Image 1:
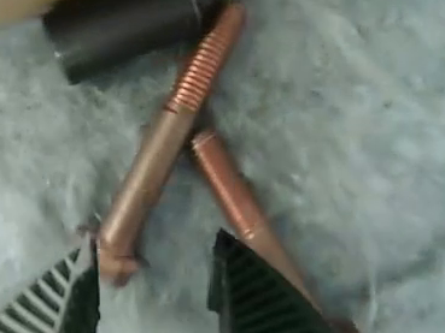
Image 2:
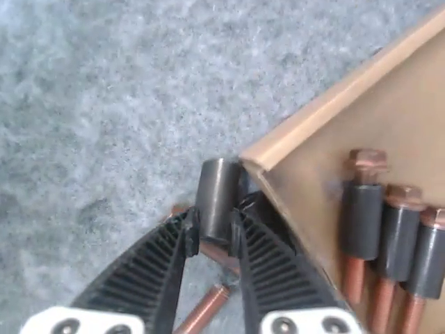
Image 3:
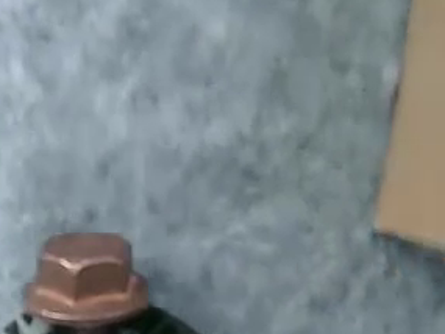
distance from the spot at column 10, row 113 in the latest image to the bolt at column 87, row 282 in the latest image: 34 millimeters
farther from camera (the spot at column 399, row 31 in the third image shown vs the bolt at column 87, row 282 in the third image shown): the spot at column 399, row 31 in the third image shown
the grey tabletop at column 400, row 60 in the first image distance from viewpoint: 144 millimeters
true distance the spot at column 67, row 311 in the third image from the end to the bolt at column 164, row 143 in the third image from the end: 50 millimeters
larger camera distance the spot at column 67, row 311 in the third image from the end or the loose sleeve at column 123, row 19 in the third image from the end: the loose sleeve at column 123, row 19 in the third image from the end
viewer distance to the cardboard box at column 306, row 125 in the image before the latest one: 108 millimeters
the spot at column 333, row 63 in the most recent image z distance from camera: 127 millimeters
